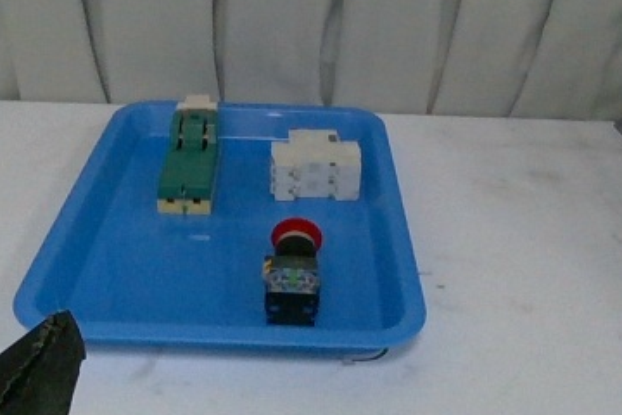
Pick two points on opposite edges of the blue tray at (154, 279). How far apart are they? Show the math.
Physical size ≈ 26.3 cm
Edge pixels: (55, 219), (408, 233)
Size in the image = √((408 − 55)² + (233 − 219)²) = 353 px
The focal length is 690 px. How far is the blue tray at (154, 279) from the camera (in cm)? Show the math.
Depth = focal length × physical size / size in the image = 690 × 26.3 / 353 = 51.4 cm
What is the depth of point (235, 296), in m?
0.49
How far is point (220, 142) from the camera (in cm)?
68.1
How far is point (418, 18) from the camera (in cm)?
67.7
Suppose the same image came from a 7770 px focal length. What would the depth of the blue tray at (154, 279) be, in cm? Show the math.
Depth = focal length × physical size / size in the image = 7770 × 26.3 / 353 = 578.9 cm
